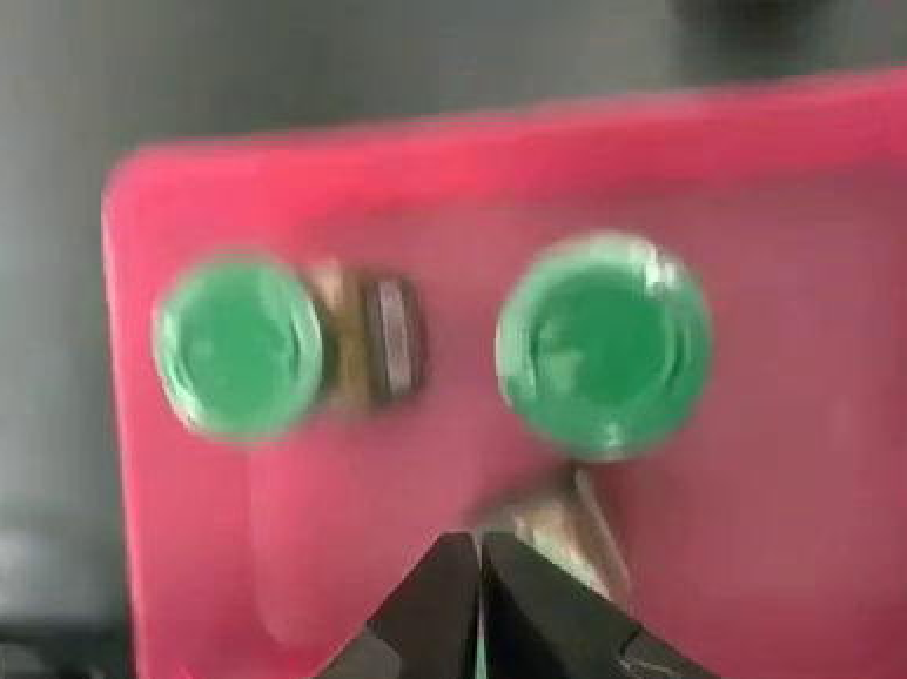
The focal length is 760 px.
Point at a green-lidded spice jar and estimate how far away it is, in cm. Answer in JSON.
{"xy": [285, 341], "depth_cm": 18.2}
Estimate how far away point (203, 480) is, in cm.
28.7
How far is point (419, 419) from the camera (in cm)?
29.1
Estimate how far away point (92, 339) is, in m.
0.33
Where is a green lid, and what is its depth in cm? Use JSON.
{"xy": [602, 330], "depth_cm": 16.1}
